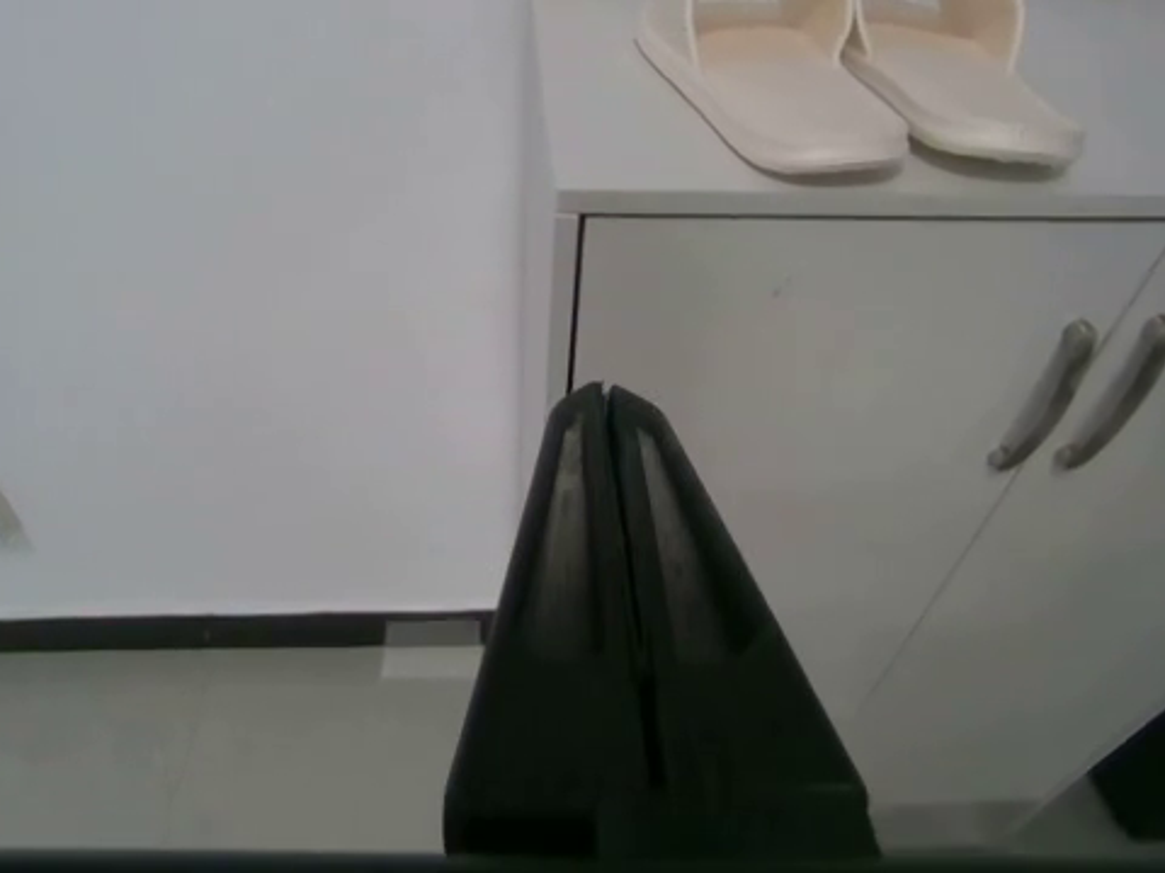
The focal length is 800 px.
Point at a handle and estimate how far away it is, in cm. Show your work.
Location: (1047, 403)
Endpoints: (1005, 469), (1091, 325)
Size in the image = √((1091 - 1005)² + (469 - 325)²) = 168 px
Real size ≈ 7.3 cm
Distance from the camera = focal length × real size / size in the image = 800 × 7.3 / 168 = 34.8 cm
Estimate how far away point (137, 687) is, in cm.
80.0
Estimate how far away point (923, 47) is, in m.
0.32
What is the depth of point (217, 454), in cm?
65.0
